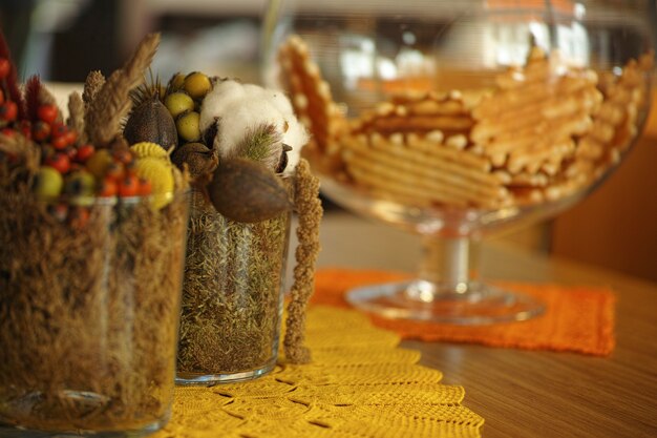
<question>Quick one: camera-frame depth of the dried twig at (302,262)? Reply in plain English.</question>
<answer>The dried twig at (302,262) has a depth from the camera of 0.899 meters.</answer>
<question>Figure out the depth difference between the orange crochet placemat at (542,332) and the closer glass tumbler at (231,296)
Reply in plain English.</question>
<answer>From the viewpoint, the orange crochet placemat at (542,332) is farther than the glass tumbler at (231,296) by approximately 0.228 meters.</answer>
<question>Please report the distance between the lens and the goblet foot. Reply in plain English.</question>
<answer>The camera sees the goblet foot at a depth of 1.145 meters.</answer>
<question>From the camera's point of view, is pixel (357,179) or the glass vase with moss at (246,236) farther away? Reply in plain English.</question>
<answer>Depth comparison of the glass vase with moss at (246,236) and pixel (357,179): the farther is pixel (357,179).</answer>
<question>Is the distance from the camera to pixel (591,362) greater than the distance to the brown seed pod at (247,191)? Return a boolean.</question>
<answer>True</answer>
